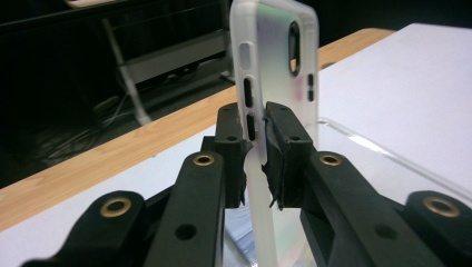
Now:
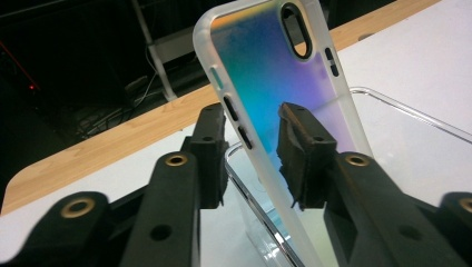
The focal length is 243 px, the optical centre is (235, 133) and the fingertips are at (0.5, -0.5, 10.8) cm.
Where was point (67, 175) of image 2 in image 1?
[27, 207]
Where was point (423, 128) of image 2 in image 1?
[371, 156]
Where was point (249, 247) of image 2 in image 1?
out of view
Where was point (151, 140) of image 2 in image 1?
[122, 167]
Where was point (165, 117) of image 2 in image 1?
[136, 142]
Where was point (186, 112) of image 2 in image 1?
[159, 138]
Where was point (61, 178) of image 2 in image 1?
[20, 210]
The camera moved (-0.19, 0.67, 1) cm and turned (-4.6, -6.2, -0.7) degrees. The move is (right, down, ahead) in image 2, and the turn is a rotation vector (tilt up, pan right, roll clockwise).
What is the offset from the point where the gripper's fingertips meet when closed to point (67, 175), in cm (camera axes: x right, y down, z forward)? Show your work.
In image 1: (27, 207)
Lens distortion: small
With the camera's turn undone = (27, 207) rotated by (4.6, 6.2, 0.7) degrees = (72, 179)
Shift in x = 72 - 67 = 5 px, too small to triangulate
Estimated depth ≈ 26.5 cm
Right of the camera ≈ -18.6 cm
Down from the camera ≈ 4.6 cm
Offset = (right, down, depth) - fingertips = (-18.6, 4.6, 26.5) - (0.5, -0.5, 10.8) = (-19.1, 5.1, 15.7) cm
Would the fingertips close on that exact spot? no
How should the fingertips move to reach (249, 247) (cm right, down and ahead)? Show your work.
In image 1: out of view, so can't triangulate
Estimated depth ≈ 15.7 cm
Right of the camera = (x - centre x) · depth / focal length = (249 - 235) · 15.7 / 243 = 0.9 cm
Down from the camera = (y - centre y) · depth / focal length = (247 - 133) · 15.7 / 243 = 7.4 cm
Offset = (right, down, depth) - fingertips = (0.9, 7.4, 15.7) - (0.5, -0.5, 10.8) = (0.4, 7.9, 4.9) cm
Would the fingertips close on that exact spot? no
